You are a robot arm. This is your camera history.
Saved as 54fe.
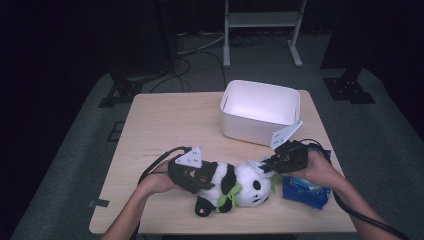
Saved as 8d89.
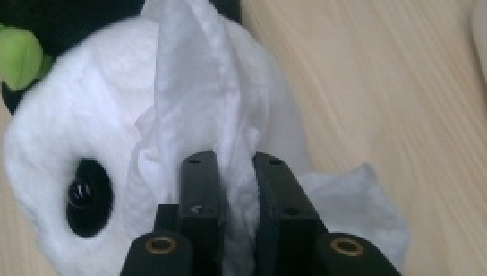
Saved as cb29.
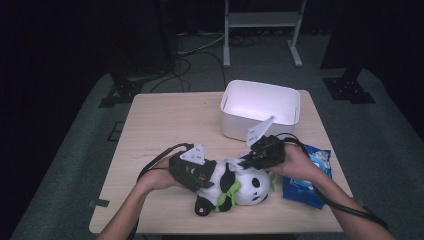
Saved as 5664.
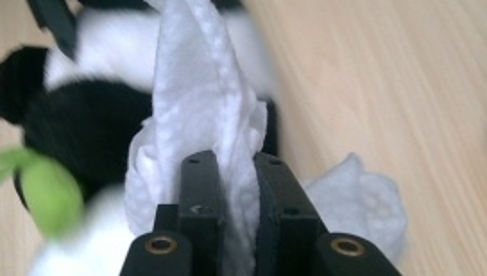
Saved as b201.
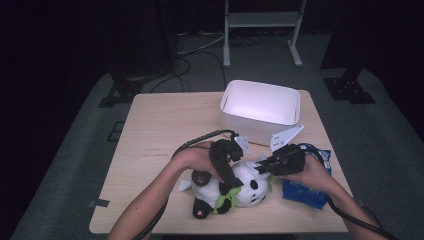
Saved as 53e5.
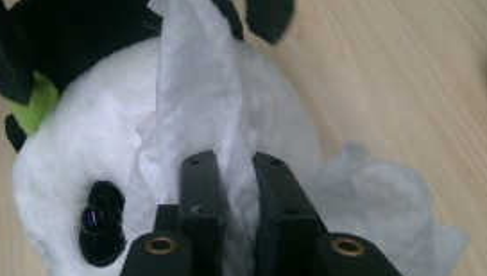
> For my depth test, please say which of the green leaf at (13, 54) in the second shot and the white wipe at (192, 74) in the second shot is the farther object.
green leaf
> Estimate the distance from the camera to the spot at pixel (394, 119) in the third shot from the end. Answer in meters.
0.282
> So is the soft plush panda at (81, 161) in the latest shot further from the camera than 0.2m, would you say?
no
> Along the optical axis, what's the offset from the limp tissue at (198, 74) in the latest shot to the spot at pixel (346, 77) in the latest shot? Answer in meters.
0.197
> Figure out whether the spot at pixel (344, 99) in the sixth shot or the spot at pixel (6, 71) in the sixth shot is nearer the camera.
spot at pixel (6, 71) in the sixth shot
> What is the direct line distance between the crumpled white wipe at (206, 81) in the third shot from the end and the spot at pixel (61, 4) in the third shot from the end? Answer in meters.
0.094
